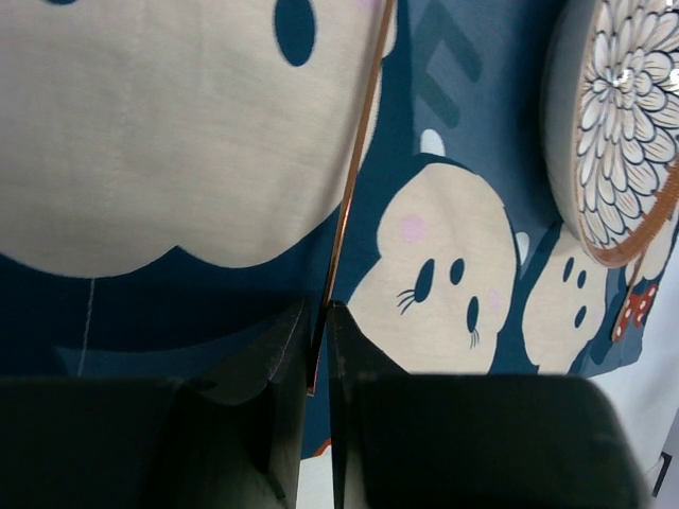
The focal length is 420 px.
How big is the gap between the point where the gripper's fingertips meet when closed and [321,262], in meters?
0.017

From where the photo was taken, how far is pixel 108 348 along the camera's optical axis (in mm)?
112

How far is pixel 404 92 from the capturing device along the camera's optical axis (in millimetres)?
151

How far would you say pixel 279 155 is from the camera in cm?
12.7

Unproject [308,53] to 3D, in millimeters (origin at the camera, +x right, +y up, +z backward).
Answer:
(-8, 62, -123)

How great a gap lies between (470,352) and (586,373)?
0.209 m

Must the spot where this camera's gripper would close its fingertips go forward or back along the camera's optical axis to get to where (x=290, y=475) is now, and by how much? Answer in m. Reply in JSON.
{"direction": "back", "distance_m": 0.044}

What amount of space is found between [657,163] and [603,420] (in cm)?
33.0

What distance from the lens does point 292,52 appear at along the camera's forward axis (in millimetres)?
120

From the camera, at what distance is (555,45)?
185mm

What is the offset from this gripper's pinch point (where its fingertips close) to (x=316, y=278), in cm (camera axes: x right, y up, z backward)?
(-0.1, 1.1, 0.0)

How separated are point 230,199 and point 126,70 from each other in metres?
0.041

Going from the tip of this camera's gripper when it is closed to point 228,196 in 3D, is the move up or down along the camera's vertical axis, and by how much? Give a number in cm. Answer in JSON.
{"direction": "up", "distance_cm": 3.6}

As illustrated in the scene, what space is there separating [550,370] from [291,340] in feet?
0.895

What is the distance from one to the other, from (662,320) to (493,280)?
1.404 ft

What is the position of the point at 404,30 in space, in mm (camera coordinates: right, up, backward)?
(24, 81, -143)

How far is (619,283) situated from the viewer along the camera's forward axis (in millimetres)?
363

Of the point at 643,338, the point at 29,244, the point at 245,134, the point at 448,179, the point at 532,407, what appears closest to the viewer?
the point at 532,407

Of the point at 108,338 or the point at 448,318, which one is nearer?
the point at 108,338

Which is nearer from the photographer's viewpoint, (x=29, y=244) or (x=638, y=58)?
(x=29, y=244)

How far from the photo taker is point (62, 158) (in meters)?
0.095

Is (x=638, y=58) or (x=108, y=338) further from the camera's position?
(x=638, y=58)

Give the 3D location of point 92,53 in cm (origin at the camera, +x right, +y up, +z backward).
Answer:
(-5.5, 4.7, -9.2)

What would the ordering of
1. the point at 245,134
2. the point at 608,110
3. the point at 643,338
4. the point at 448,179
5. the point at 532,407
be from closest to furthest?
the point at 532,407, the point at 245,134, the point at 448,179, the point at 608,110, the point at 643,338

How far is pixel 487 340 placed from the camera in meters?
0.238

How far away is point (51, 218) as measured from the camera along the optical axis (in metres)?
0.097
